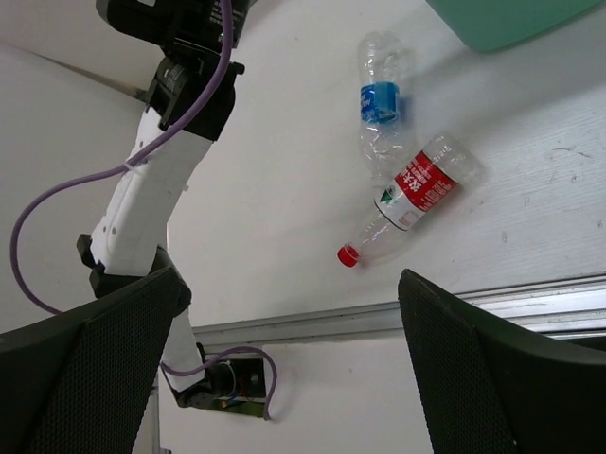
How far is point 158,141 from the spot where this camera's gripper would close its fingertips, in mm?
262

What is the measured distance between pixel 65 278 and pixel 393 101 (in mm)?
800

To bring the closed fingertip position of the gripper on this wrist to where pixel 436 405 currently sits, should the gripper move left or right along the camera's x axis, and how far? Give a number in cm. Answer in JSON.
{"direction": "right", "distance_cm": 4.5}

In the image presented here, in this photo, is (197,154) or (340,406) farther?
(340,406)

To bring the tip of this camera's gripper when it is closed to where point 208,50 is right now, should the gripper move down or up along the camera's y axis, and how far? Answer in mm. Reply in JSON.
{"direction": "up", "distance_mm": 182}

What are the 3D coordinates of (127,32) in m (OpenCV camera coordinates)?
(-0.148, -0.168, 0.308)

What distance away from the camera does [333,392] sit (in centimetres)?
58.1

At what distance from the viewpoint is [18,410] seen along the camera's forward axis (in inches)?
2.67

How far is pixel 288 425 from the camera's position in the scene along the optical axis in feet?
2.083

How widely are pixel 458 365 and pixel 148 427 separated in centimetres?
102.8

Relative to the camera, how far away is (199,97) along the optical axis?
1.078 feet

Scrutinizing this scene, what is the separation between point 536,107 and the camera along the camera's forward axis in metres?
0.435

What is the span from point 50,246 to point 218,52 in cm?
72.8

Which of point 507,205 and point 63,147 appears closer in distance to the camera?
point 507,205

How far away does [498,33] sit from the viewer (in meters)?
0.432

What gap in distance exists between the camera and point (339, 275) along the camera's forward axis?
601mm

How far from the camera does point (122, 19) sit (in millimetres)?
300

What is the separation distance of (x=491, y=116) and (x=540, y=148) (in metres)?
0.073

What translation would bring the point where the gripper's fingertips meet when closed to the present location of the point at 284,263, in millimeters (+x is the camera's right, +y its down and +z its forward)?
(-28, 40, 537)

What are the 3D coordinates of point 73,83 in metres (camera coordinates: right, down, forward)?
(-0.593, -0.385, 0.946)

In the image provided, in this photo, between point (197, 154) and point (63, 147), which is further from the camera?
point (63, 147)

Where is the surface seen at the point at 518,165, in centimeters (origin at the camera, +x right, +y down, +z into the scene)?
(25.8, -8.1, 44.1)

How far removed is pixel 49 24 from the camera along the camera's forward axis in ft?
2.696

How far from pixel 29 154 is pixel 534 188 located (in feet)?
3.267

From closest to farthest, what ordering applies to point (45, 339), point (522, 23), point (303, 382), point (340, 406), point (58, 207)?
point (45, 339), point (522, 23), point (340, 406), point (303, 382), point (58, 207)

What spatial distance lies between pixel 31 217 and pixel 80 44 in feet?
1.418

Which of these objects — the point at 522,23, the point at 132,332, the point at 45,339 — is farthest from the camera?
the point at 522,23
